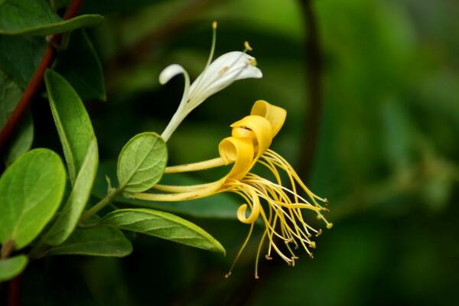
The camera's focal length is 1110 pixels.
range the plant stem seen at 101,204 to the white flower tube seen at 208,81 ... 38 millimeters
